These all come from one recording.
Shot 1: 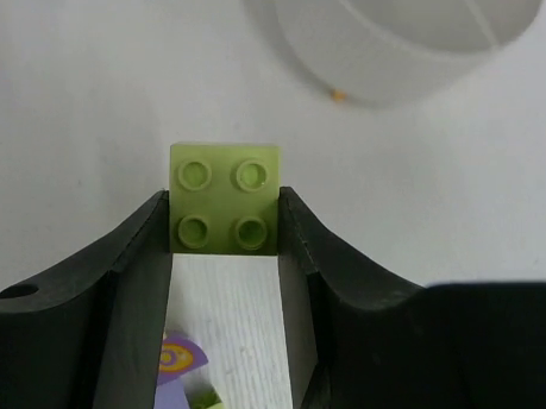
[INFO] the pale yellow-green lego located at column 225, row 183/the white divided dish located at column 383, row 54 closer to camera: The pale yellow-green lego.
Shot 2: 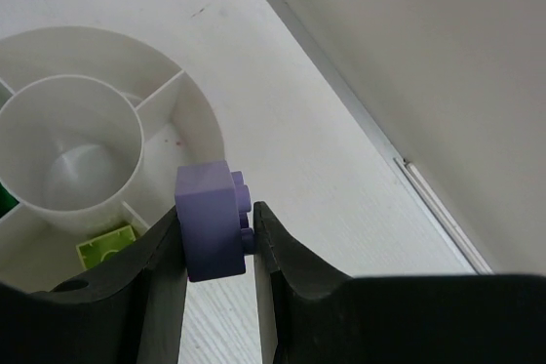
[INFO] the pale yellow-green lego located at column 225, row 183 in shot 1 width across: 3.0 centimetres.
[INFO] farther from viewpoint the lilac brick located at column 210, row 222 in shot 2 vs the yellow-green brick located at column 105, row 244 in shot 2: The yellow-green brick.
